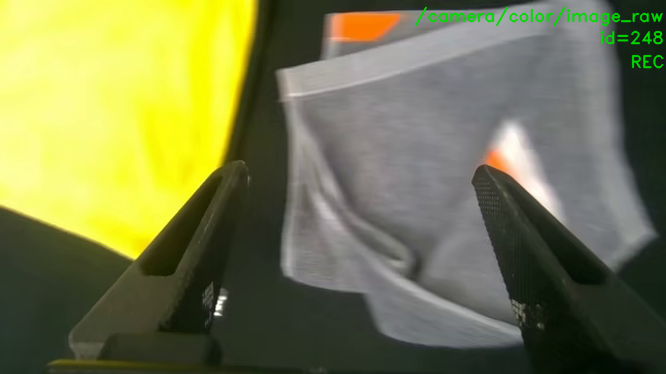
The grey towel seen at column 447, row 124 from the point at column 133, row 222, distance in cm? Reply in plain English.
Around 27cm, point to point.
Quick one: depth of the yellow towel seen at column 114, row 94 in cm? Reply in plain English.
The yellow towel seen at column 114, row 94 sits about 29cm away.
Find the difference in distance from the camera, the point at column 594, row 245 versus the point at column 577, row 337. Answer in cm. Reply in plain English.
14cm farther.
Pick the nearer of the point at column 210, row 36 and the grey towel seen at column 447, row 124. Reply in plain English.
It looks like the grey towel seen at column 447, row 124 is nearer.
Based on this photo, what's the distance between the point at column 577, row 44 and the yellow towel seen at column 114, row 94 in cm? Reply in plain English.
I get 35cm.
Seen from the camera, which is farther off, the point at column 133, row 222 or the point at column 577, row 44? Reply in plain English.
The point at column 133, row 222 is farther.
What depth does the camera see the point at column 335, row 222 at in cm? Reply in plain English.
Looks like 25cm.
